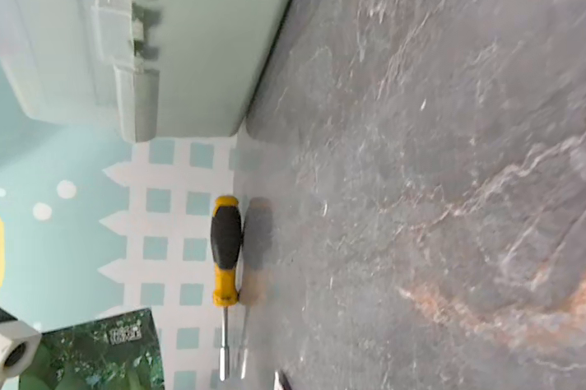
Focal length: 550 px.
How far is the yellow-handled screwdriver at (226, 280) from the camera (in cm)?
60.1
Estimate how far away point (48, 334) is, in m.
0.407
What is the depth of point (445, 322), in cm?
17.9
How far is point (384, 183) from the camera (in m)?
0.231
